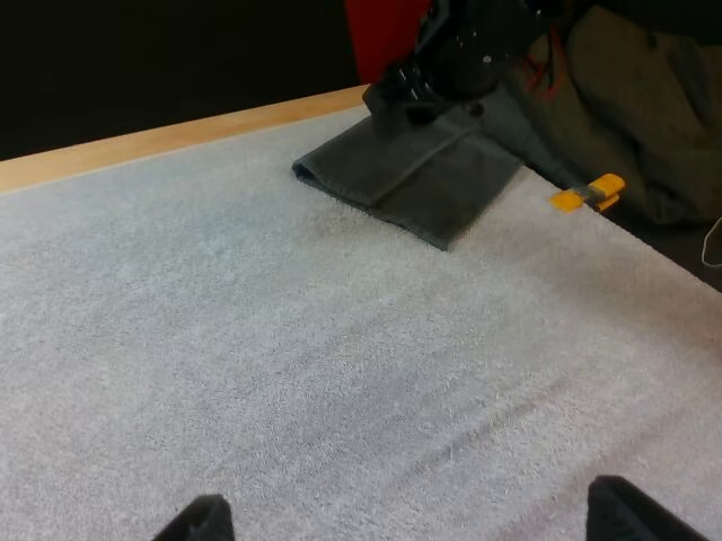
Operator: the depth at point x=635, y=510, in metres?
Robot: about 0.087 metres
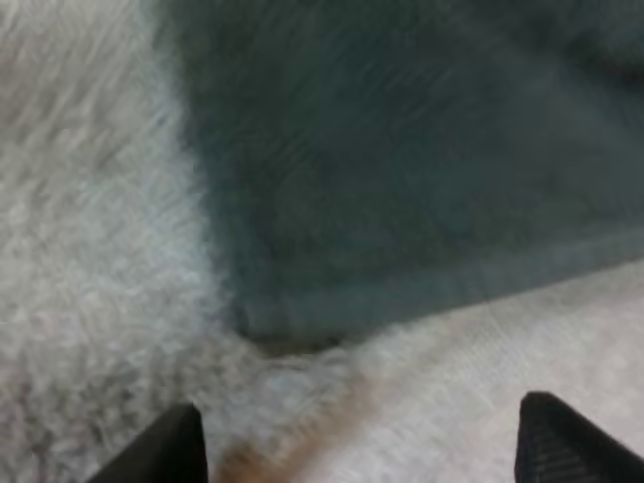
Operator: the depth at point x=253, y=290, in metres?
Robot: about 0.141 metres
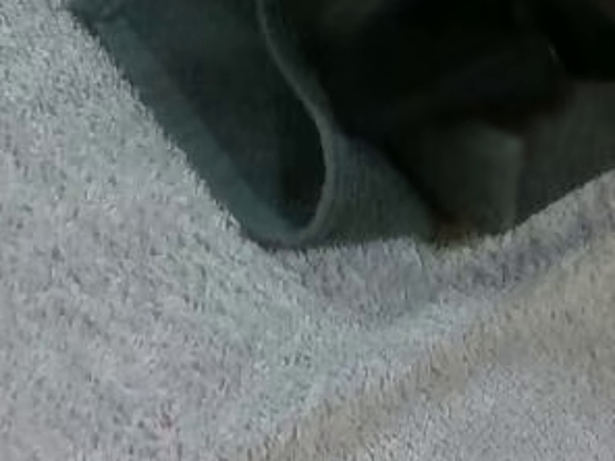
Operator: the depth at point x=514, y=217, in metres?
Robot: about 0.341 metres
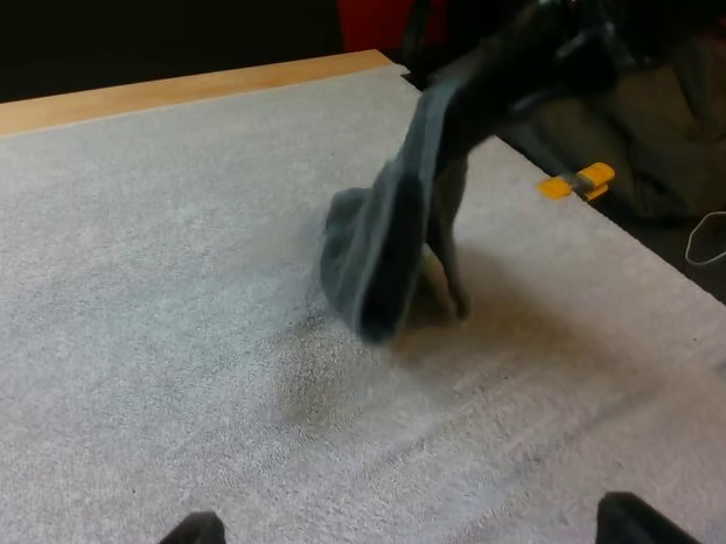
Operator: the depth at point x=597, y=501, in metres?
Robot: about 0.450 metres
